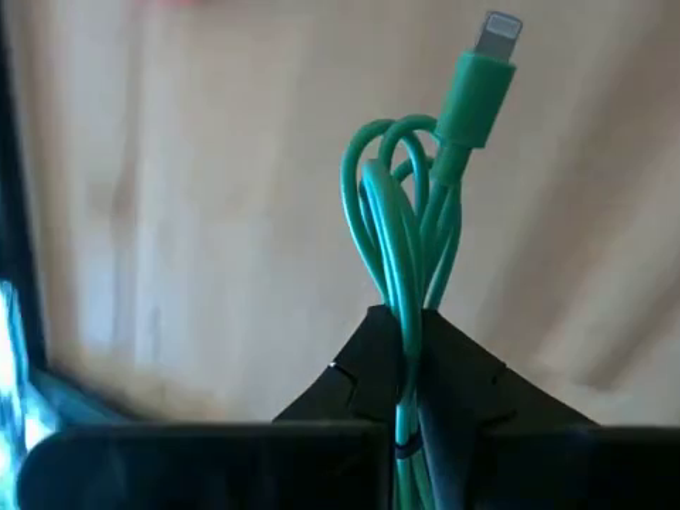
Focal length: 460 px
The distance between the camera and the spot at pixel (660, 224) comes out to 19.6 cm.
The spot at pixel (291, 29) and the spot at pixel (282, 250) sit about 12.2 cm from each other.
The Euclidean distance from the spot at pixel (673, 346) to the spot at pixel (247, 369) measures 26.9 cm.
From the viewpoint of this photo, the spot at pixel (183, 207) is 29.5 cm away.
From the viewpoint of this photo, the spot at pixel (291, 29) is 22.1 cm away.
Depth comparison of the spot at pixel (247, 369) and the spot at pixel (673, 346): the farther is the spot at pixel (247, 369).
